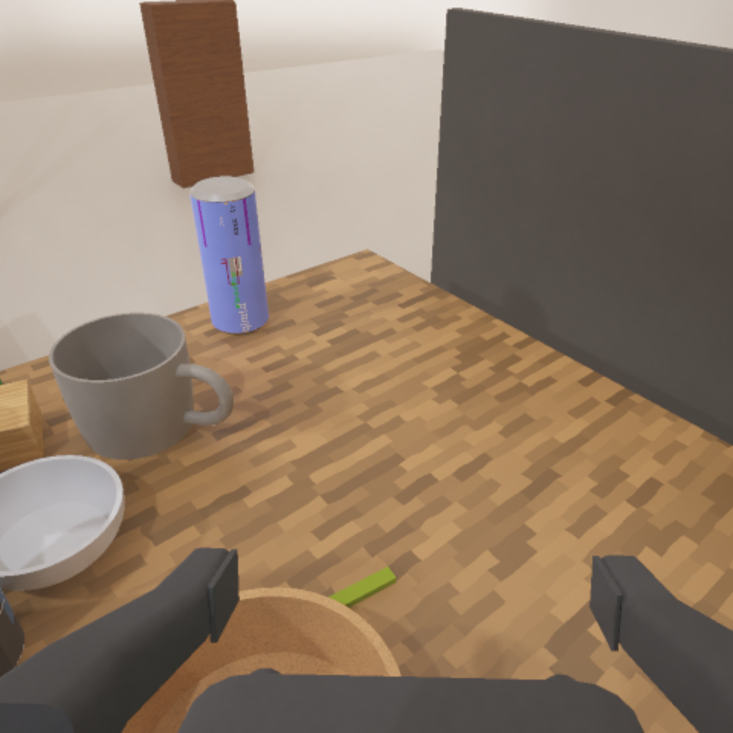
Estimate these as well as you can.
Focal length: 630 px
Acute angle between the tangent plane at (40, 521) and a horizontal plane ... 0°
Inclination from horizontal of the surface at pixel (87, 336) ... 89°
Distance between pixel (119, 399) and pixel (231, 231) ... 180 millimeters
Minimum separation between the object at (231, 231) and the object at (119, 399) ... 88 millimeters
